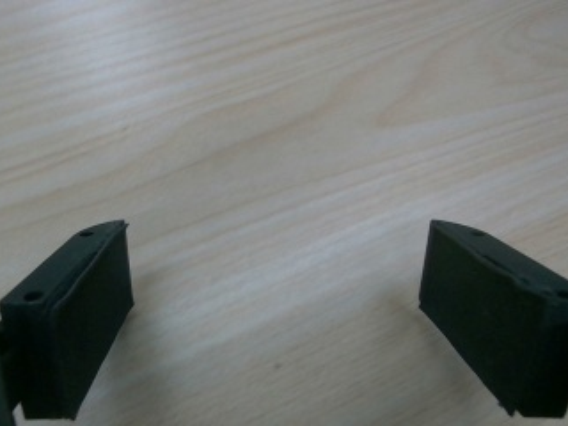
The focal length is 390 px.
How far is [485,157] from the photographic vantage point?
0.141 meters

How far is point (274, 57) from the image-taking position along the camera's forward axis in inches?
6.07

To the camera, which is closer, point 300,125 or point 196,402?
point 196,402

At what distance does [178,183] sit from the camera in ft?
0.400

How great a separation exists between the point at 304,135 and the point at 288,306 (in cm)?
6.1

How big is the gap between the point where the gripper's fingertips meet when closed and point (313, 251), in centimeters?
1.1

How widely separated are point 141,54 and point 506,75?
0.146m

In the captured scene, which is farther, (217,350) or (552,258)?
(552,258)

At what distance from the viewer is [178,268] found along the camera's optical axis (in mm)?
109

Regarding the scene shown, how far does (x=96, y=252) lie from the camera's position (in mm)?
71

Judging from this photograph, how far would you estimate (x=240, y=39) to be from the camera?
157mm

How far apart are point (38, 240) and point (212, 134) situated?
0.065 meters

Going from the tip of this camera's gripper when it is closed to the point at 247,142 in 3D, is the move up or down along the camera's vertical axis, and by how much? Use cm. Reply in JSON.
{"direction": "up", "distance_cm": 3.2}

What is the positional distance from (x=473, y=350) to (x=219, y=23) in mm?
149

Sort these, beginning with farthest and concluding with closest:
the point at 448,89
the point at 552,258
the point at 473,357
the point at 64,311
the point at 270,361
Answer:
the point at 448,89, the point at 552,258, the point at 270,361, the point at 473,357, the point at 64,311

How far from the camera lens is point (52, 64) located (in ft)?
0.459

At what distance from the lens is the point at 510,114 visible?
0.152 meters

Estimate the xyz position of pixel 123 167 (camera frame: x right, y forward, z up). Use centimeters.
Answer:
(-5.3, 12.2, 1.5)

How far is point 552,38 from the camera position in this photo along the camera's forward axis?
0.177 m

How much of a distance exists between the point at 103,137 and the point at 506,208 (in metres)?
0.136

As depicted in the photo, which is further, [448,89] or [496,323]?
[448,89]

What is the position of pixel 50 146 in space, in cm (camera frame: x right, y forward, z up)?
(-7.9, 12.3, 2.3)

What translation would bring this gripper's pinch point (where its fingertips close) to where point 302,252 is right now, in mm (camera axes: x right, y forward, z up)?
(7, 2, -4)

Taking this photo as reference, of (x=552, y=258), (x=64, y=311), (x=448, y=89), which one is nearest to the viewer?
(x=64, y=311)

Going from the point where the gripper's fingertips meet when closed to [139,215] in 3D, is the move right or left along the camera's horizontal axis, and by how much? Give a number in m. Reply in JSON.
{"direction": "left", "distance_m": 0.043}

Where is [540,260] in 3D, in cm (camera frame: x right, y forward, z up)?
(7.7, 12.4, -1.4)

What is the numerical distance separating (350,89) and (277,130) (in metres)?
0.035
